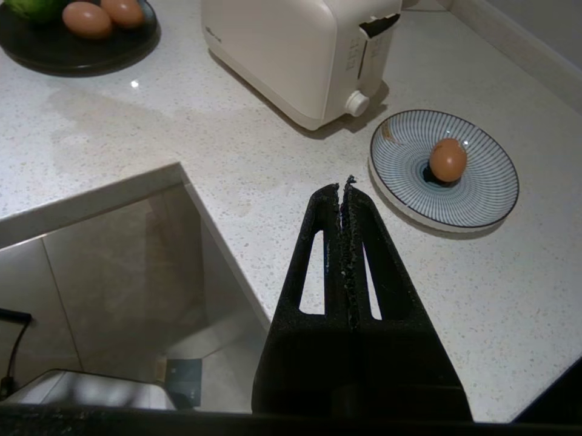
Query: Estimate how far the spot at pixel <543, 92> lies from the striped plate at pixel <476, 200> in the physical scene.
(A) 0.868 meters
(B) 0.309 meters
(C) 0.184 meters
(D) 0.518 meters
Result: B
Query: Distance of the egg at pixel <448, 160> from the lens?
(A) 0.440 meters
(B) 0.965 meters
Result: A
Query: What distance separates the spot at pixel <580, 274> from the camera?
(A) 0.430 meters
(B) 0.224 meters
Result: A
